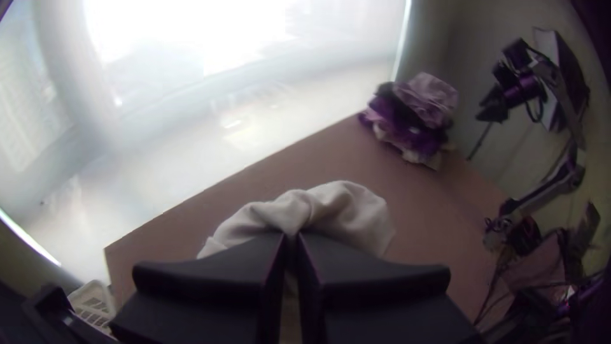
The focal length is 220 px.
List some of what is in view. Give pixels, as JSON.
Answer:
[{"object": "off-white t-shirt", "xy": [356, 214]}]

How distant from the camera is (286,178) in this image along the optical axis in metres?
0.604

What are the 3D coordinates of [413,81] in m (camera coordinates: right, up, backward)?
(0.438, 0.336, -0.640)

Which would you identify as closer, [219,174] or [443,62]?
[219,174]

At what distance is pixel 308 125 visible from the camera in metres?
0.863

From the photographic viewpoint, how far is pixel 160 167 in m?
0.575

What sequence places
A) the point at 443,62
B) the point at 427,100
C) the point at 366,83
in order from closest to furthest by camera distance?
the point at 427,100, the point at 366,83, the point at 443,62

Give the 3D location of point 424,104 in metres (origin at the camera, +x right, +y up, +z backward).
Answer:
(0.392, 0.211, -0.531)

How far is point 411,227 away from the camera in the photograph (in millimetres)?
497

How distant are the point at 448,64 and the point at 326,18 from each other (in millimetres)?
1369

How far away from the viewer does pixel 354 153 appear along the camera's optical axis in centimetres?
66.7

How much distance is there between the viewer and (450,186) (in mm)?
580

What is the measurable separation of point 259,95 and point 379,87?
1.252 ft

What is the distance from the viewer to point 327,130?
73.8cm

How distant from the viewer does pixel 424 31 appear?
0.919 m

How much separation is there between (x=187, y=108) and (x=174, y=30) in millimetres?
221

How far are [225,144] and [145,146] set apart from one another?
26.0cm

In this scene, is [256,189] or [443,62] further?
[443,62]
